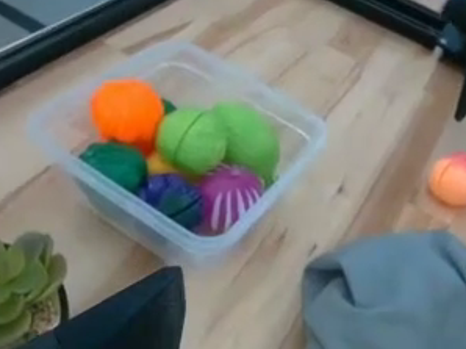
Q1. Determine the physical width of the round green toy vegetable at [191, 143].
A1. approx. 48 mm

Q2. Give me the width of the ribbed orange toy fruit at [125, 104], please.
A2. approx. 51 mm

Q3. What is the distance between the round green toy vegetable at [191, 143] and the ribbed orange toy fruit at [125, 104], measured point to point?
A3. approx. 56 mm

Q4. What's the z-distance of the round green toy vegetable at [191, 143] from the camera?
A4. approx. 361 mm

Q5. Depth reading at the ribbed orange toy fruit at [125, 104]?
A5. approx. 365 mm

